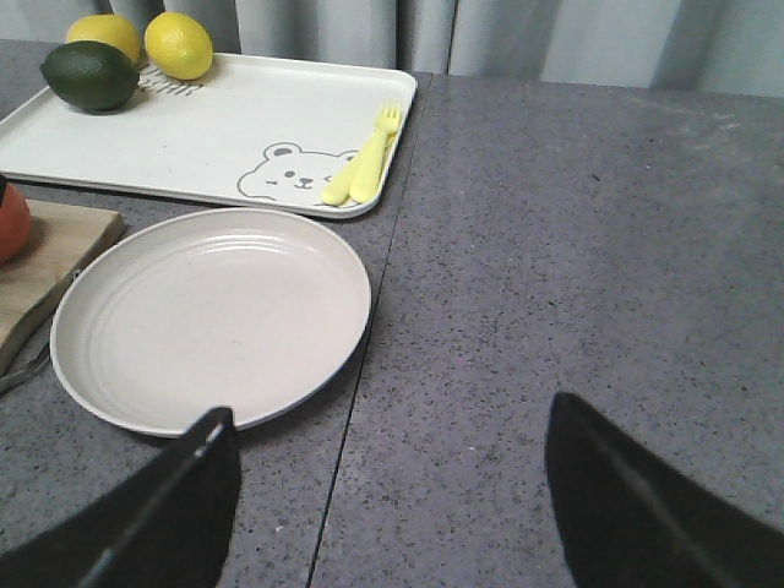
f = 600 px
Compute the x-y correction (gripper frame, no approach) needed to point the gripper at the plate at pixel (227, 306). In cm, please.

Move 11.7 cm left and 9.5 cm down.

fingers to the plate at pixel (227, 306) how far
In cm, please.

Looks like 32.7 cm.

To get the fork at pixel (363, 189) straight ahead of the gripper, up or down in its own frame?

Shift down.

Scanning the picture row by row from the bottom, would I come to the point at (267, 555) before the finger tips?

Yes.

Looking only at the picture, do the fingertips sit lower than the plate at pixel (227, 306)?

Yes.

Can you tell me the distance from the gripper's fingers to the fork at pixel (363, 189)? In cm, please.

Around 40.8 cm to the fork at pixel (363, 189).

